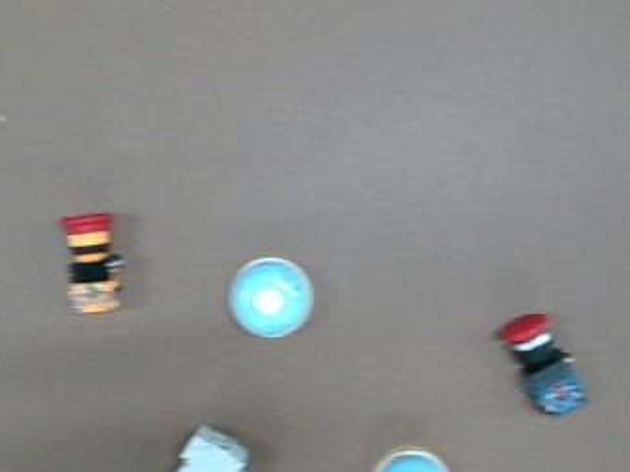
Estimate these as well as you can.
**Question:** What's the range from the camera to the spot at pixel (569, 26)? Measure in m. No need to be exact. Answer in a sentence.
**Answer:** The distance from the camera to the spot at pixel (569, 26) is 0.60 meters.

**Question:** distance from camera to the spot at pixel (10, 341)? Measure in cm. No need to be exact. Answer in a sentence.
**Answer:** Along the camera's viewing axis, the spot at pixel (10, 341) is 60 centimeters out.

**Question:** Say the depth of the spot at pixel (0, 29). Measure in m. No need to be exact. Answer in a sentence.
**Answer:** The depth of the spot at pixel (0, 29) is 0.60 meters.

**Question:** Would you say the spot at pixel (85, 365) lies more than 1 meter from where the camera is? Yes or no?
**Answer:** No

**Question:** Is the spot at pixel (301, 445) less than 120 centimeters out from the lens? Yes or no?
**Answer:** Yes

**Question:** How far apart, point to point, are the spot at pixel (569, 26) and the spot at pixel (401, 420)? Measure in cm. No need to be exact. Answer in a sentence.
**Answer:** The actual distance between the spot at pixel (569, 26) and the spot at pixel (401, 420) is close to 34 centimeters.

